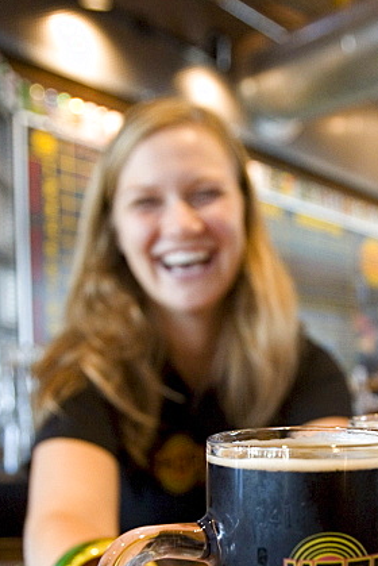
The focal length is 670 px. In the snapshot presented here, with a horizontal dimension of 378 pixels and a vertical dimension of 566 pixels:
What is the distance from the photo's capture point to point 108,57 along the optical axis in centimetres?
354

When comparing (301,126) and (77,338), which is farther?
(301,126)

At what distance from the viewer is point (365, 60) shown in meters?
3.43

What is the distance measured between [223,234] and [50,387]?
458mm

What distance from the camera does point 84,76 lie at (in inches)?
135

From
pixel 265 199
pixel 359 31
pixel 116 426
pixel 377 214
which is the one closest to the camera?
pixel 116 426

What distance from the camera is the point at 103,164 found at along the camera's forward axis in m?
1.49

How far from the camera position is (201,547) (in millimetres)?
357

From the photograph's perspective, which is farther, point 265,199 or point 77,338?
point 265,199

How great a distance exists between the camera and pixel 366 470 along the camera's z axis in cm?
32

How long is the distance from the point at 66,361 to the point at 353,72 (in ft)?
8.88

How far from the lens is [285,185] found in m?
4.63

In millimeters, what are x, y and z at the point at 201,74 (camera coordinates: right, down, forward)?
(90, -1065, 3934)

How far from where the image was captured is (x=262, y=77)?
12.7 feet

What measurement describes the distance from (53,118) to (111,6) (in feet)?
1.78

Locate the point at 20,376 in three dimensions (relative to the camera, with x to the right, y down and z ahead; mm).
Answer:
(-741, 428, 3075)

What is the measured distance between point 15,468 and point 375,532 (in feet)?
9.21

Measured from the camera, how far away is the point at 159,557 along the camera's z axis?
0.35 metres

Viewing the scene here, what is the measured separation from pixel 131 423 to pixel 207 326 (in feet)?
1.16

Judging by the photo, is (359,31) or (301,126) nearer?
(359,31)

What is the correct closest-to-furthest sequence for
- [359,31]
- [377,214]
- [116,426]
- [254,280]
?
1. [116,426]
2. [254,280]
3. [359,31]
4. [377,214]

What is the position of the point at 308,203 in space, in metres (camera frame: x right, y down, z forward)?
(0.83, -0.52, 4.79)

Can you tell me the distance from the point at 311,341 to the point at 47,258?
6.27 ft
